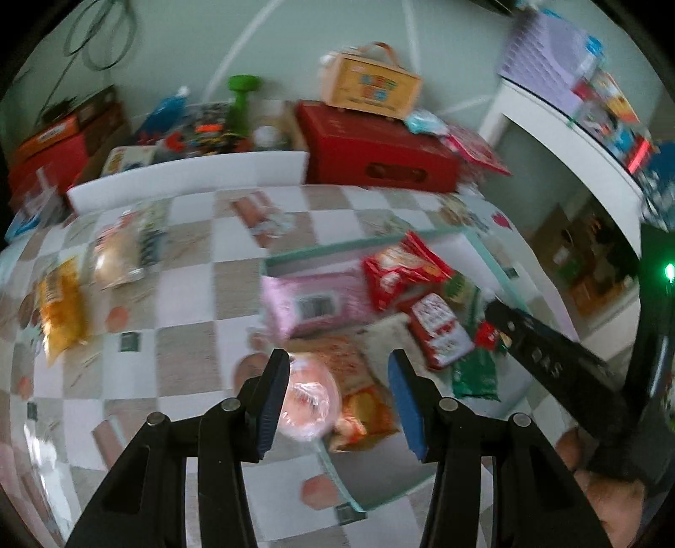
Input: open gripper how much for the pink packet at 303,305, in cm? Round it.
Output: 5
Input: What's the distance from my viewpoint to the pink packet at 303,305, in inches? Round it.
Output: 8
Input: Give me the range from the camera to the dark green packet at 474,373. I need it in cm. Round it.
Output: 21
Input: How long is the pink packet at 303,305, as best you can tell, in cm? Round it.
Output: 9
